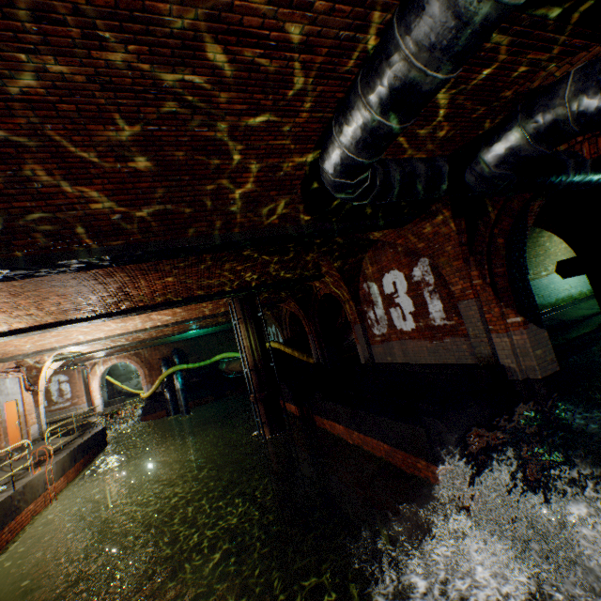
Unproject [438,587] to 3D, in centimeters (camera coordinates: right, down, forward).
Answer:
(310, 646, 677)

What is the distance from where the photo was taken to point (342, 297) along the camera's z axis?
11805 millimetres

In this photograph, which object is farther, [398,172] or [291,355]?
[291,355]

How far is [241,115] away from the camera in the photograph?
3070 mm

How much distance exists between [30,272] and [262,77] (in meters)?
4.23

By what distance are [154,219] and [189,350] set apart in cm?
2544

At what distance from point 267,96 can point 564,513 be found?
640 centimetres

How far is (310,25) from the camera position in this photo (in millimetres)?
2273

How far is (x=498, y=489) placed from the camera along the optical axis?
4684mm

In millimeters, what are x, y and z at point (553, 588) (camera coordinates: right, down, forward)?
(3717, 4228, 4414)

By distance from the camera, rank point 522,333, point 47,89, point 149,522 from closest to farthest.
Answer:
point 47,89 < point 522,333 < point 149,522

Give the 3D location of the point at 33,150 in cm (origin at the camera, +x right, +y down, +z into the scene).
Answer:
(-252, -141, 283)

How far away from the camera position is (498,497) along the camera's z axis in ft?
15.8

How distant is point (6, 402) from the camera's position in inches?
529

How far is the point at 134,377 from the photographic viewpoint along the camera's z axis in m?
34.2

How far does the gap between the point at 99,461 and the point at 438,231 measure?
66.1 ft

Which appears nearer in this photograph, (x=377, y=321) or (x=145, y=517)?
(x=377, y=321)

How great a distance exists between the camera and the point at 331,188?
3.76 meters

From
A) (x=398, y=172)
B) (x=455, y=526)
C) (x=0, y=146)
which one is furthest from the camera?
(x=455, y=526)

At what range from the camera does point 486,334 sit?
6762mm

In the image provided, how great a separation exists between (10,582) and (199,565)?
19.6ft

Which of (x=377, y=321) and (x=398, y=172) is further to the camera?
(x=377, y=321)

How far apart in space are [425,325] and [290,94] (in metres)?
7.27
